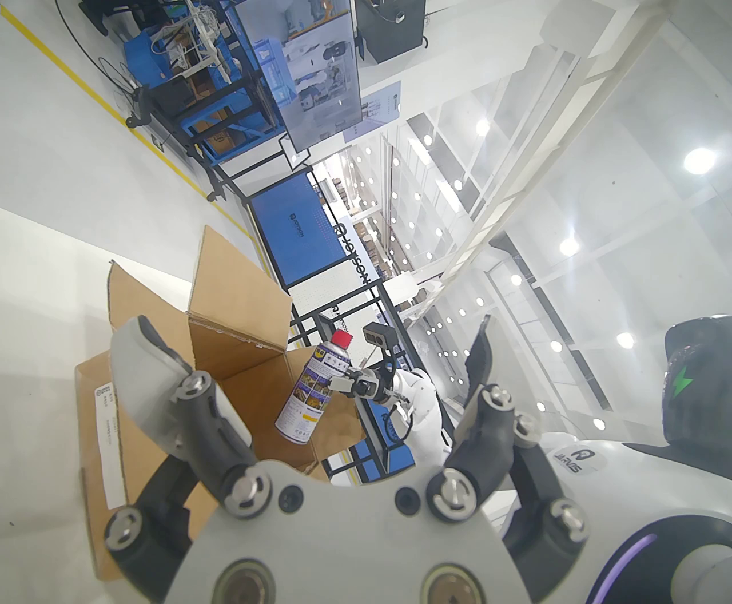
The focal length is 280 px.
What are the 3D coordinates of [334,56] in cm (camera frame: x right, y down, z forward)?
(-12.5, -207.6, 216.8)

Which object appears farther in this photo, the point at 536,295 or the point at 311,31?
the point at 536,295

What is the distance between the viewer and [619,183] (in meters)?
3.591

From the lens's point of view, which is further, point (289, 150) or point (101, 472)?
point (289, 150)

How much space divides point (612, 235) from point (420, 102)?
3.406 meters

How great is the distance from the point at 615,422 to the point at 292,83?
651.1cm

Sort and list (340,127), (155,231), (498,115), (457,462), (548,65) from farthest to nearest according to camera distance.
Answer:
(498,115)
(548,65)
(340,127)
(155,231)
(457,462)

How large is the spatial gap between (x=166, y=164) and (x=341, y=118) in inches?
67.54

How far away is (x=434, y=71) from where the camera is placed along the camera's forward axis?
10.947 ft

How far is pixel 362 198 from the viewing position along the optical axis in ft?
20.072

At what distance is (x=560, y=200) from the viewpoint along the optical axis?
440.9cm

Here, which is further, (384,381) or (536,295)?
(536,295)

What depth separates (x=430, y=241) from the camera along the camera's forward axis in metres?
6.370

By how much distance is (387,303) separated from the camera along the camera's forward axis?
1.261 meters

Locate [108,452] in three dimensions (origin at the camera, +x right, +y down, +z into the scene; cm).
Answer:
(-25.7, 15.5, 27.4)

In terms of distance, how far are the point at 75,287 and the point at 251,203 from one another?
12.955 ft

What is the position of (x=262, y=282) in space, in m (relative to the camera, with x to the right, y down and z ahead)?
(-0.152, -0.043, 0.477)

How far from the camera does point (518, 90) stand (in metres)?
3.987

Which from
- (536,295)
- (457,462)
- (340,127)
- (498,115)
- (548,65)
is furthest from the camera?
(536,295)

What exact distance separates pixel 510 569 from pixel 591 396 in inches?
258.11

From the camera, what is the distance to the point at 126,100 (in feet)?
6.328

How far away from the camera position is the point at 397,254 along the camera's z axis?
21.389 feet

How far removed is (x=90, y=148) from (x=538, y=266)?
6.145 meters
